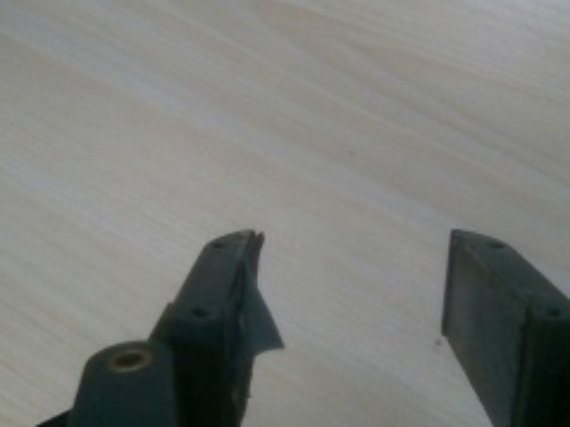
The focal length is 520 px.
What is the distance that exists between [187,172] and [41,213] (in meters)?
0.056

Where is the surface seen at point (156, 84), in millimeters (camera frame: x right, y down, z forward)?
(-52, -52, 214)

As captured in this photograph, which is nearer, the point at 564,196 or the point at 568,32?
the point at 564,196

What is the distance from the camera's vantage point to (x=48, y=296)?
0.600ft

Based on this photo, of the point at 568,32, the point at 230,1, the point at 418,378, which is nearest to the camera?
the point at 418,378

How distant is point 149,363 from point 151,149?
14.6 cm

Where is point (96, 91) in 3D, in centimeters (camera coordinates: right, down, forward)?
(-7.7, -4.9, 21.6)

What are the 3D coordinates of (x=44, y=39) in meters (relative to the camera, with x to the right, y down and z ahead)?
(-0.104, -0.075, 0.231)

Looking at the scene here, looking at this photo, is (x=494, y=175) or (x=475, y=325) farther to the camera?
(x=494, y=175)

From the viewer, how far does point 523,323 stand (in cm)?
7.2

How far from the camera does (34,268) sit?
0.188m

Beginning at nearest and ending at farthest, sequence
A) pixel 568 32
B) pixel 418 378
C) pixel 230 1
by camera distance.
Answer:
pixel 418 378 < pixel 568 32 < pixel 230 1

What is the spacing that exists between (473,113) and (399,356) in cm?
9.4

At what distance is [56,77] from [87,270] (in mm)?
89

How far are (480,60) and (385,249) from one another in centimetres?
8.6

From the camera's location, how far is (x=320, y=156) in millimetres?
191

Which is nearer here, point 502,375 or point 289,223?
point 502,375

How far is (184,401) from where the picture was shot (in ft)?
0.238

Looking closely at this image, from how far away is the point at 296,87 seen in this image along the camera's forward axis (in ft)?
0.672

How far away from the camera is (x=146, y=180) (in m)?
0.197

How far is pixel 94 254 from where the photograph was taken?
187 mm

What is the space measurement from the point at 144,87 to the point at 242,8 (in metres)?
0.054

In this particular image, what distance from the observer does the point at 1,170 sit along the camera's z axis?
20.7cm
